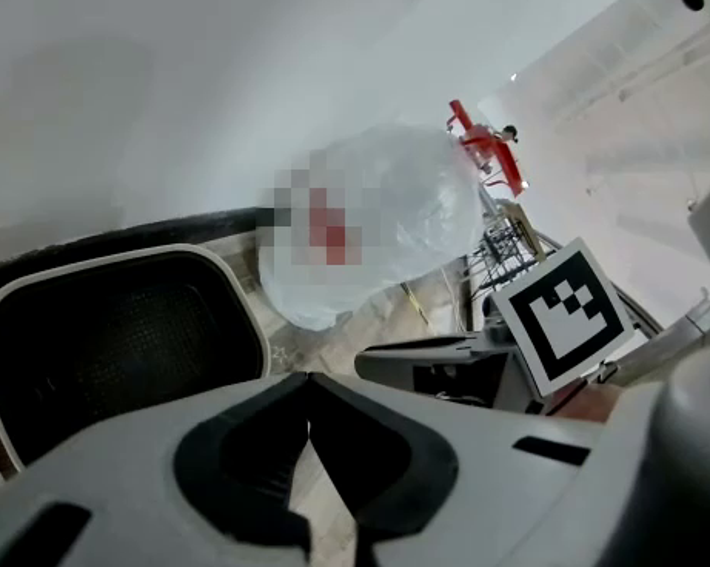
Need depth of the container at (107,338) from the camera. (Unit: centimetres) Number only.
16.5
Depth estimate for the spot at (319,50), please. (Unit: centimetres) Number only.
17.8
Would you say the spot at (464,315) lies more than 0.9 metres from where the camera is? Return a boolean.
true
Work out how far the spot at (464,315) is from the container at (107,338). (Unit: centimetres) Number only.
201.1
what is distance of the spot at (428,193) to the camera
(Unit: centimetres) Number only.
32.7
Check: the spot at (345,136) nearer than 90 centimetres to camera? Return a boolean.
true
